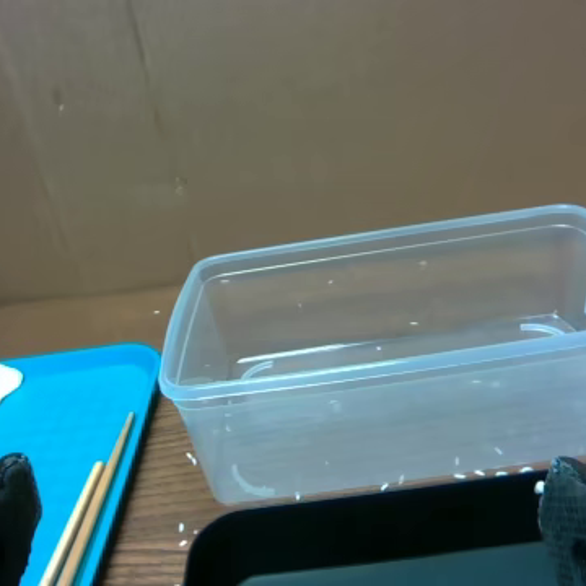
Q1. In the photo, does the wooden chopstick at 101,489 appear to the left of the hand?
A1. Yes

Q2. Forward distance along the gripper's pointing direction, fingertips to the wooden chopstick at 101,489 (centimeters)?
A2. 18.7

